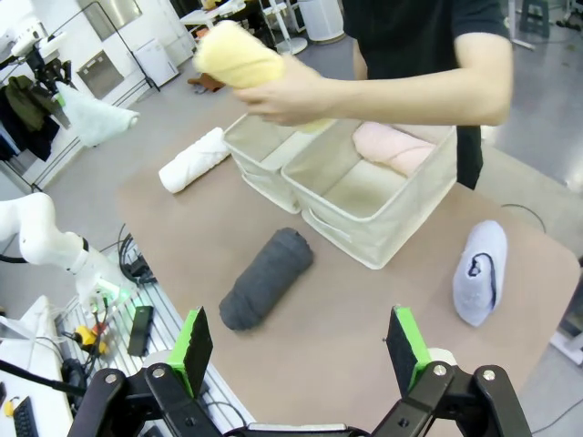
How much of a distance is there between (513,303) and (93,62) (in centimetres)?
436.6

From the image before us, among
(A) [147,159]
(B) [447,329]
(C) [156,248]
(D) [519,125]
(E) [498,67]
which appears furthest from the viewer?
(A) [147,159]

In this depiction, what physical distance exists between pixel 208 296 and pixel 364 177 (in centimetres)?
42.2

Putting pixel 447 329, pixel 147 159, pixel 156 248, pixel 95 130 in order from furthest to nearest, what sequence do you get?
pixel 147 159, pixel 156 248, pixel 95 130, pixel 447 329

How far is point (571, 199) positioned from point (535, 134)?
532 mm

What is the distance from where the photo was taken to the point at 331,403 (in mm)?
476

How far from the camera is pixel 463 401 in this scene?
0.283 feet

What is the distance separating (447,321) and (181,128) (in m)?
2.892

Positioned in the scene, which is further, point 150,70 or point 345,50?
point 150,70

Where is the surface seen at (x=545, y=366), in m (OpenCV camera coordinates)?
(1.061, 0.600, 1.029)

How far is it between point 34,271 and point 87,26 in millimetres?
2803

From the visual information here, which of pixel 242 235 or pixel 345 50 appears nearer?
pixel 242 235

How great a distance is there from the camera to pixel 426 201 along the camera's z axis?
57.5 centimetres

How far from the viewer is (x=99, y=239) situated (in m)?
2.359

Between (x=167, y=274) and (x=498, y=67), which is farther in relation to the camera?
(x=167, y=274)

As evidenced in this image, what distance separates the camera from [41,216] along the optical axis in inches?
25.76

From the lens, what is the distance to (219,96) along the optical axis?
9.761 ft

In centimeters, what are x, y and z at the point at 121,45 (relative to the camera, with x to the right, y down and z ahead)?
(-212.6, -220.1, 322.5)

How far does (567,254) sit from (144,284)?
1082mm

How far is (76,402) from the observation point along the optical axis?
2.342 ft

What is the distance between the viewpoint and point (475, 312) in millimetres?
437

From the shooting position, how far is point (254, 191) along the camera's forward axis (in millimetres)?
793

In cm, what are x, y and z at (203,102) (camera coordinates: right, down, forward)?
(-91.2, -121.6, 303.5)
